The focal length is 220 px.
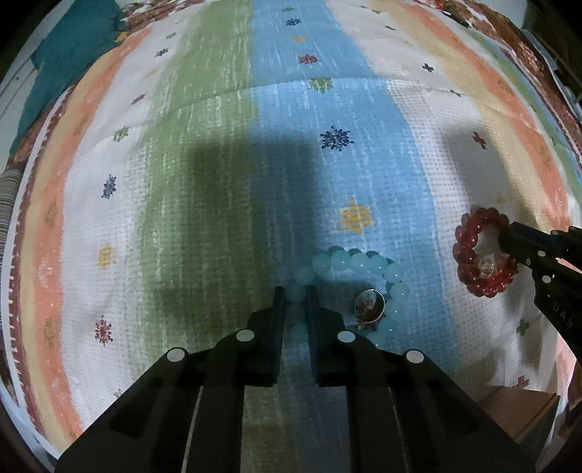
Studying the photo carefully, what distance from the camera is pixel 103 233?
12.9 centimetres

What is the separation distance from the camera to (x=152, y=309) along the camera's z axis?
11.5cm

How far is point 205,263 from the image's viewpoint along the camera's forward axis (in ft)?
0.403

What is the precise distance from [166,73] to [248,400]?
0.317 metres

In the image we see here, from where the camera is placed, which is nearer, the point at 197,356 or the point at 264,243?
the point at 197,356

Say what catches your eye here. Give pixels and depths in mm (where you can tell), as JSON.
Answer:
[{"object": "round silver charm", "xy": [369, 305], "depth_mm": 119}, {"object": "brown cardboard box", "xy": [520, 411]}, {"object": "pale blue bead bracelet", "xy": [358, 264]}, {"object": "striped cloth", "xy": [218, 164], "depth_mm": 139}]

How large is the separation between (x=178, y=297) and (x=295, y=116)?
0.480 feet

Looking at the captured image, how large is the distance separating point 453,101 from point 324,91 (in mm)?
136

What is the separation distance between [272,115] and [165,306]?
5.93 inches

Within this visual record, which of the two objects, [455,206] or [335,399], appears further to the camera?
[455,206]

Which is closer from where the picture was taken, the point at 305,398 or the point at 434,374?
the point at 434,374

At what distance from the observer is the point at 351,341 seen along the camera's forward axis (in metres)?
0.073

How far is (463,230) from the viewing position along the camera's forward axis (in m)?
0.121

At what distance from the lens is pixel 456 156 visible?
0.444 feet

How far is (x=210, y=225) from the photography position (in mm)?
129

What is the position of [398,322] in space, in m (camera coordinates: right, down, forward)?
(0.061, 0.048, 0.115)

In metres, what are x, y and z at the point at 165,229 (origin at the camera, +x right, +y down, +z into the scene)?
(-0.084, -0.007, 0.128)

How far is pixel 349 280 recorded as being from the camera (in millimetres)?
122
